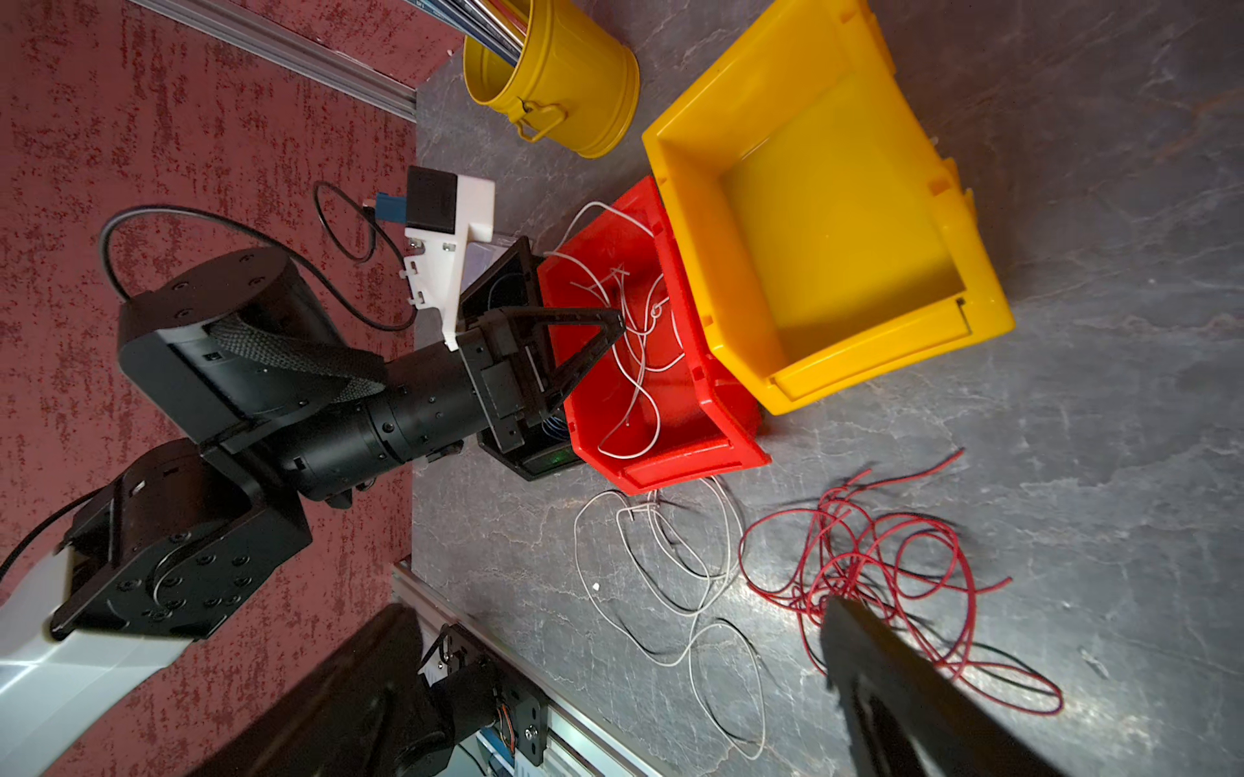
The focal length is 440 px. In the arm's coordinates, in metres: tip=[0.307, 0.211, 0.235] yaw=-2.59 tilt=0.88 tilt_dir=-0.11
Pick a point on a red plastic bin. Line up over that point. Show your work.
Red plastic bin: at (710, 411)
Where the gripper would land: (878, 482)
Gap right in the picture ≈ -0.068 m
Gap up in the picture ≈ 0.038 m
Picture right, in the arm's axes = (cos(yaw), sin(yaw)) = (cos(-2.59), sin(-2.59)) = (-0.852, -0.524)
Picture up, in the arm's axes = (-sin(yaw), cos(yaw)) = (0.524, -0.852)
Move = gap right × picture right + gap up × picture up = -0.068 × (-0.852, -0.524) + 0.038 × (0.524, -0.852) = (0.078, 0.003) m
Target = tip + move = (0.307, 0.211) + (0.078, 0.003) = (0.385, 0.214) m
Distance to move = √(0.078² + 0.003²) = 0.078 m
Already lined up (within 0.02 m)? 0.078 ≥ 0.02, so no
